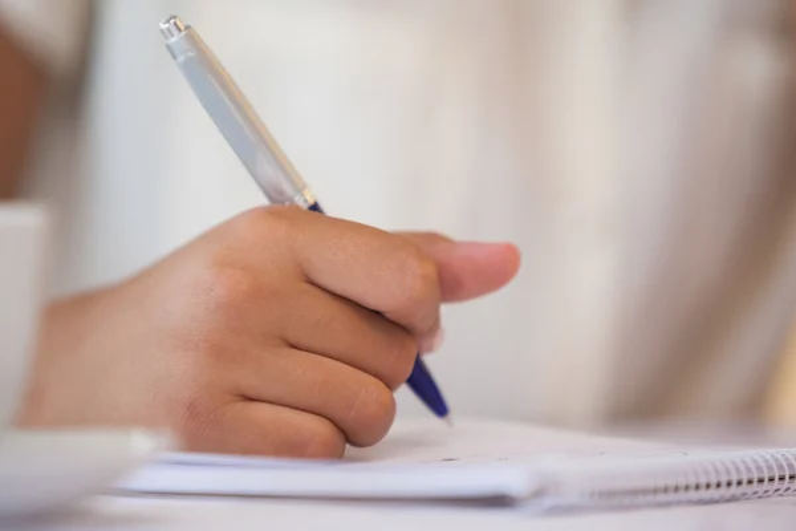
Could you estimate how far the pen at 260,151 is from the camera (mm)? Just the number.
Answer: 393
In the actual world, the spot at 222,295 is how far from the pen at 260,151 (mm)? Just the number.
Answer: 45
Please report the distance between the lens and the spot at 1,365. Answer in mm. Just the number.
Answer: 259
Where along the depth axis is the spot at 222,295, counting from the camera (mm)? Just the number.
Answer: 372
Give the depth of the spot at 207,93 relative to the camera. Answer in mm. Just the number.
Answer: 387
What's the camera depth reading for the spot at 187,385 (mm)? Just the number.
Answer: 368
